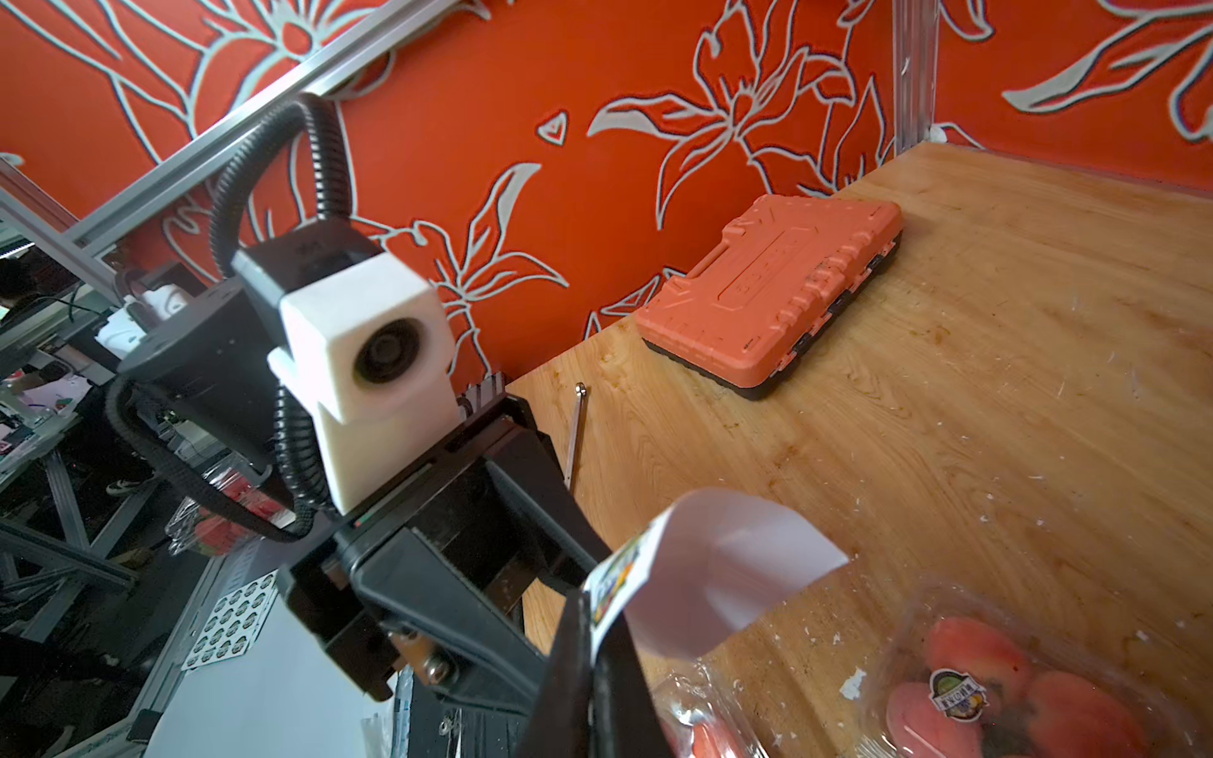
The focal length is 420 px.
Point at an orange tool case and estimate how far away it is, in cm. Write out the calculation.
Position in the image: (739, 317)
Opposite edges: (690, 366), (843, 199)
Size in the image = √((843 − 690)² + (366 − 199)²) = 226 px
Real size ≈ 27.0 cm
Depth = focal length × real size / size in the image = 420 × 27.0 / 226 = 50.2 cm
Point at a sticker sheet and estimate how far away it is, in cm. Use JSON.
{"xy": [229, 633], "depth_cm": 57.0}
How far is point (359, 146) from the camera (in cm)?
51.4
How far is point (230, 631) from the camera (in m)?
0.573
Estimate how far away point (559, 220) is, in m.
0.616
